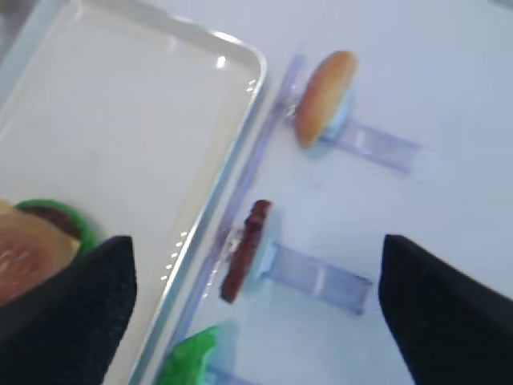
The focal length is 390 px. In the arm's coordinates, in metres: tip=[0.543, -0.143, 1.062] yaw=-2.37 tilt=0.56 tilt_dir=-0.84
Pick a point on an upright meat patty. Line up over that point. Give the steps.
Upright meat patty: pixel (247, 248)
Going straight down, the gripper lands at: (250, 254)
Gap right in the image ≈ -0.002 m
Gap up in the image ≈ 0.004 m
Image right, in the arm's axes = (cos(yaw), sin(yaw)) = (cos(-2.37), sin(-2.37)) = (-0.717, -0.697)
Image up, in the arm's axes = (-sin(yaw), cos(yaw)) = (0.697, -0.717)
Move = gap right * image right + gap up * image up = -0.002 * (-0.717, -0.697) + 0.004 * (0.697, -0.717) = (0.004, -0.001) m
Goal = tip + move = (0.543, -0.143) + (0.004, -0.001) = (0.547, -0.144) m
Distance to move = sqrt(0.004^2 + (-0.001)^2) = 0.004 m
Lined up before moving (within 0.02 m)? 0.004 < 0.02, so yes
